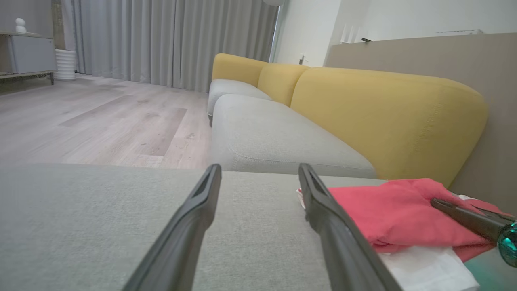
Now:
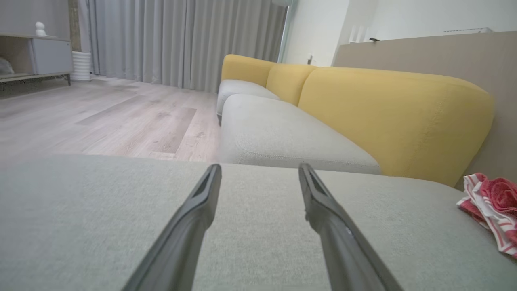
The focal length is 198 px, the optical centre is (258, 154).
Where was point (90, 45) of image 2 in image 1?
[74, 43]
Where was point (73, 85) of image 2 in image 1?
[56, 84]
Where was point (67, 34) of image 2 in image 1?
[50, 31]
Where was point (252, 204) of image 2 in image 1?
[246, 220]
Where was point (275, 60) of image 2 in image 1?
[267, 60]
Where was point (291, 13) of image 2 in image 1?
[283, 13]
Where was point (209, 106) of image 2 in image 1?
[200, 106]
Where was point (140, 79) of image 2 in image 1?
[128, 78]
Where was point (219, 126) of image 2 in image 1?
[210, 127]
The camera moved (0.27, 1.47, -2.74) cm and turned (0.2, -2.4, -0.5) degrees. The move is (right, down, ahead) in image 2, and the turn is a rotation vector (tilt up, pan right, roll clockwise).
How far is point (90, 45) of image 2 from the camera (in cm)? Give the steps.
Match in image 1: (74, 43)
Lens distortion: too large to triangulate
Depth by eye ≈ 285.4 cm
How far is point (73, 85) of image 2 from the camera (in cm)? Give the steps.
Match in image 1: (56, 84)
Lens distortion: too large to triangulate
Depth by eye ≈ 220.6 cm
